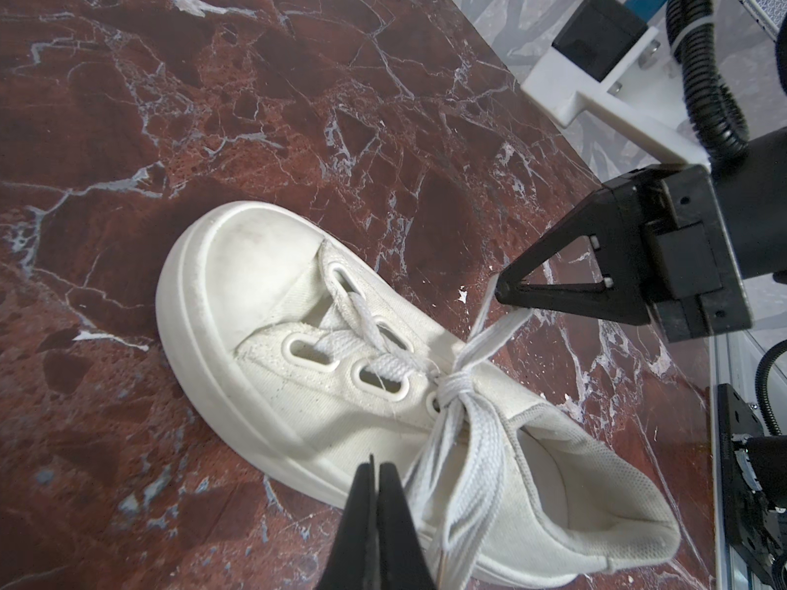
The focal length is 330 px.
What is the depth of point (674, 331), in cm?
14.5
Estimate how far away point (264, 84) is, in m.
0.253
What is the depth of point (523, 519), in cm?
12.1
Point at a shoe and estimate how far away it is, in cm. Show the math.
Pixel: (318, 371)
Edges: (174, 245), (658, 562)
Size in the image = sqrt((658 - 174)**2 + (562 - 245)**2) = 579 px
Real size ~ 23.5 cm
Depth = focal length * real size / size in the image = 330 * 23.5 / 579 = 13.4 cm
